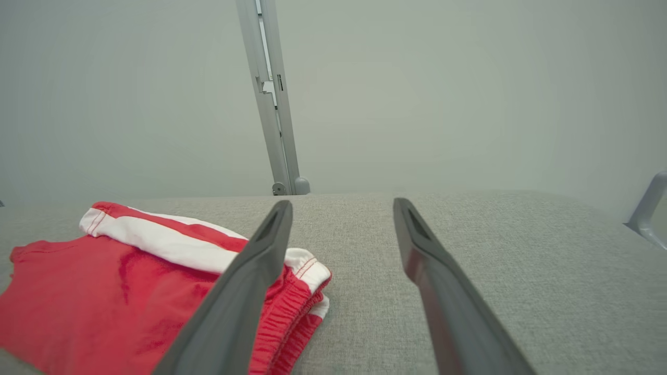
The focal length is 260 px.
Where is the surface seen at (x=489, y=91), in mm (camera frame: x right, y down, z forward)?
(344, -209, 556)

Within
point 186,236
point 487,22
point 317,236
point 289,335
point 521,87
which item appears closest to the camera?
point 289,335

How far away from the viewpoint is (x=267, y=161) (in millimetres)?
663

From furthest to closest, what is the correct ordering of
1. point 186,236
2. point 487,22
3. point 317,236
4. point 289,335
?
point 487,22 → point 317,236 → point 186,236 → point 289,335

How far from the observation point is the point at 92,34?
54.0 cm

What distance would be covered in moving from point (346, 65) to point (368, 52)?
0.053 metres

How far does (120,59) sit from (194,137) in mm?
229

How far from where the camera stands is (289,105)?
23.93 inches

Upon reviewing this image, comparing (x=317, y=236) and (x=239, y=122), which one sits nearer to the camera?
(x=317, y=236)

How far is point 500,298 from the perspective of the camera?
0.192 m

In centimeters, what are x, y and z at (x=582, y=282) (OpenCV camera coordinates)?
(20.4, 7.8, 20.1)

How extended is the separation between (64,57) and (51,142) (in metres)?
0.262

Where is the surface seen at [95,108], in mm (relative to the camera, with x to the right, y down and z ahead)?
(-594, -198, 620)

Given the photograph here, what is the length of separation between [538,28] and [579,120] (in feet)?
0.772

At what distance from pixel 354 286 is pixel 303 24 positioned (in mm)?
532

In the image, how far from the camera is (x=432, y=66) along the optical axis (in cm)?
54.4

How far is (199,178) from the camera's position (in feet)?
2.289

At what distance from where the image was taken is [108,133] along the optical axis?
65.1 cm

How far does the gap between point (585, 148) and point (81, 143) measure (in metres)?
1.288

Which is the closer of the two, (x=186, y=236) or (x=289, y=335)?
(x=289, y=335)

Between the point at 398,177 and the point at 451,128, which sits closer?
the point at 451,128

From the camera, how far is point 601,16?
1.547ft

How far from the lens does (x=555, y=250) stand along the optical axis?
0.775 ft
